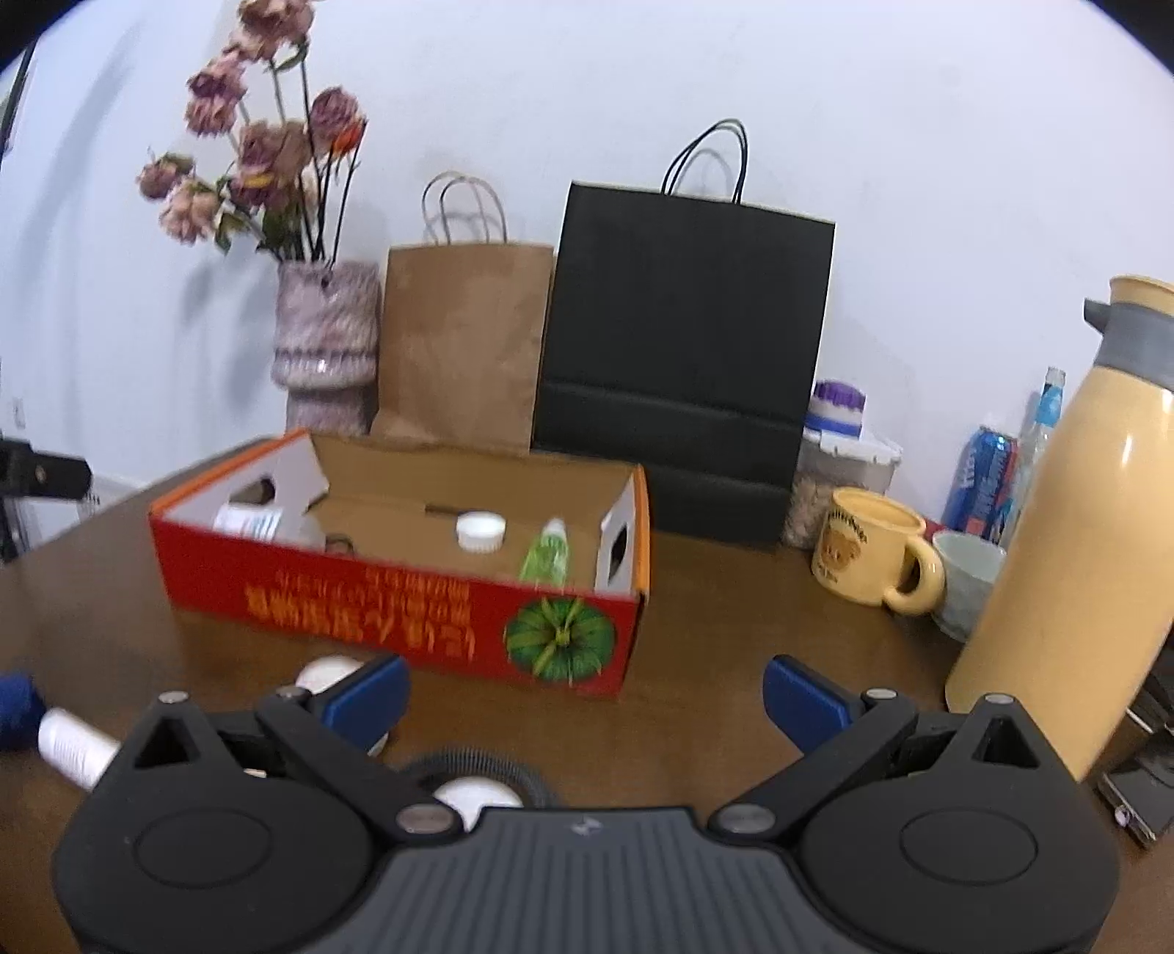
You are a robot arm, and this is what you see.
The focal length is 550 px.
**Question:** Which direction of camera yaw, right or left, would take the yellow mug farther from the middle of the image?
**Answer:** left

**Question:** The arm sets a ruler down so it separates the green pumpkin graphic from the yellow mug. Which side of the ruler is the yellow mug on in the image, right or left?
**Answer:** right

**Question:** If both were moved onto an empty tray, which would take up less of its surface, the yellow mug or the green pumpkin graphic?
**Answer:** the green pumpkin graphic

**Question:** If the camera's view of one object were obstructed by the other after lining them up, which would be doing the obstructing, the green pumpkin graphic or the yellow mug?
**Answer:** the green pumpkin graphic

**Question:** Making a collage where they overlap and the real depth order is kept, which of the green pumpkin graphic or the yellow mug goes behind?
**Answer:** the yellow mug

